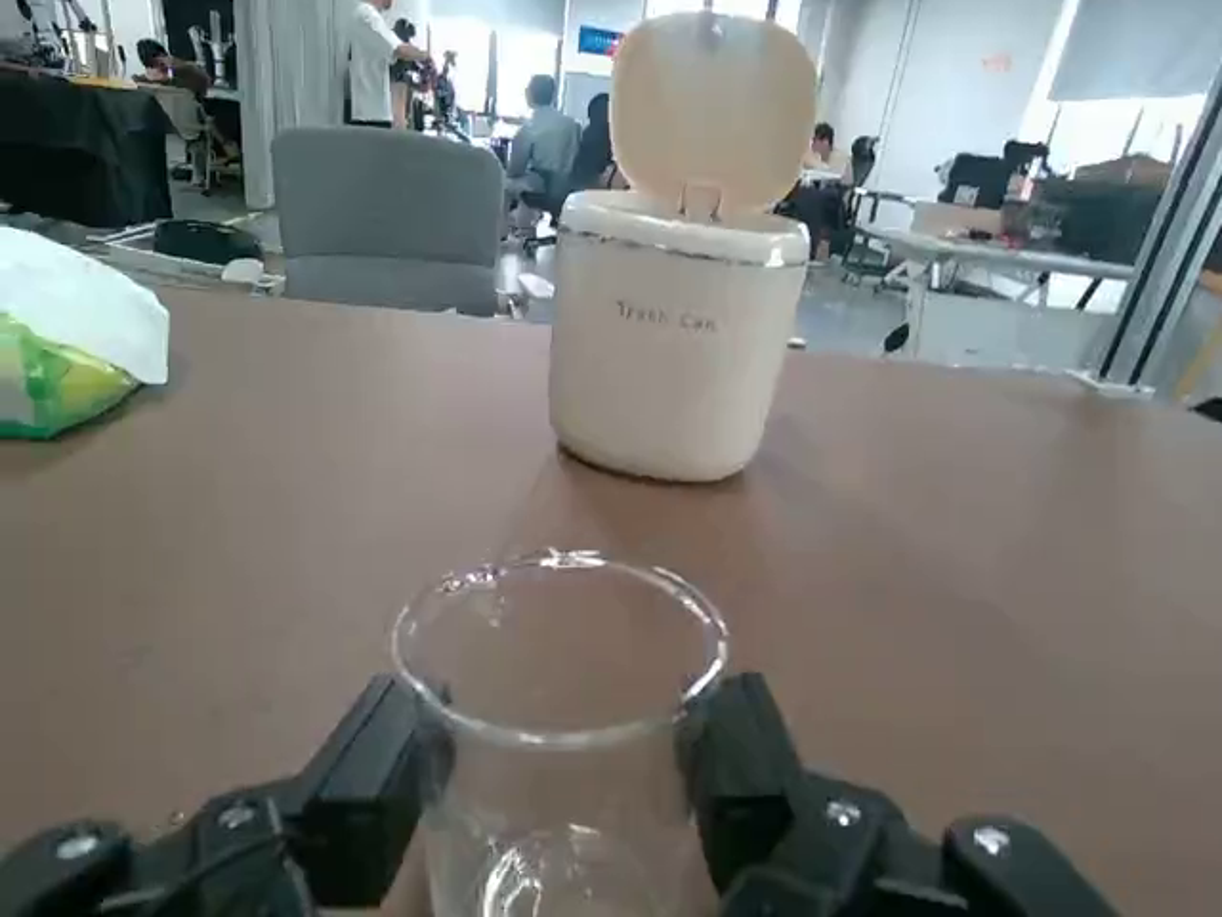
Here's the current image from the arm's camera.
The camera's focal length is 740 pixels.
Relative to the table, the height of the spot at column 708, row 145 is 169 millimetres.
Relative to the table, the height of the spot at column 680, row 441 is 27 millimetres.
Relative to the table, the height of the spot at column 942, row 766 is 0 millimetres.
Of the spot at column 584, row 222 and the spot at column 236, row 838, the spot at column 584, row 222 is higher.
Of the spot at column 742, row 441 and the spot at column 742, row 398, the spot at column 742, row 398 is higher.
